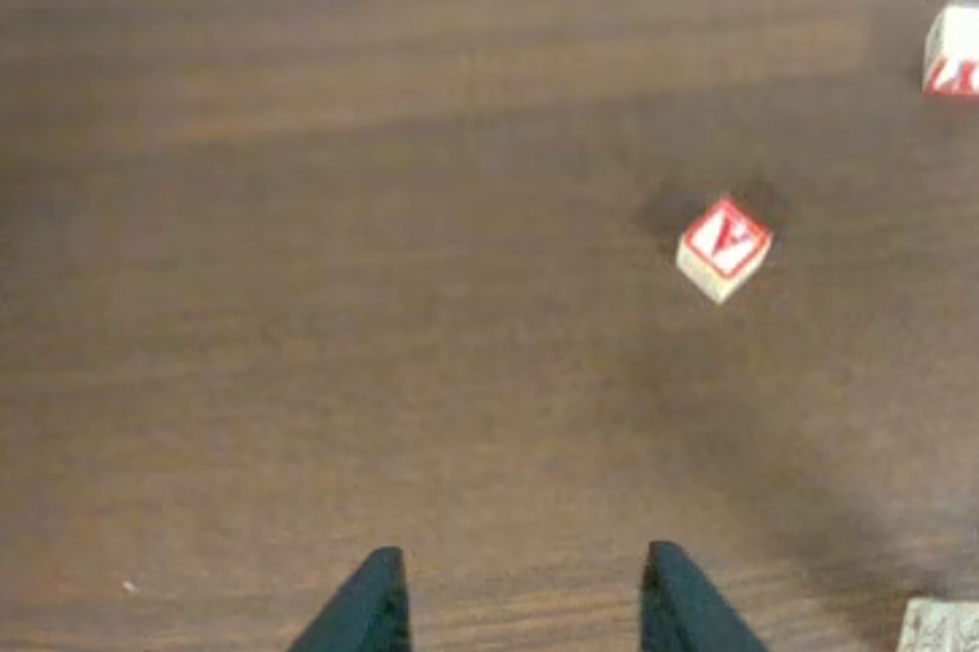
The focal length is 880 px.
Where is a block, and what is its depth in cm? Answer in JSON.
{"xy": [972, 25], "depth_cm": 42.9}
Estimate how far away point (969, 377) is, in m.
0.40
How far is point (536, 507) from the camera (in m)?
0.40
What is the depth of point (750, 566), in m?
0.38
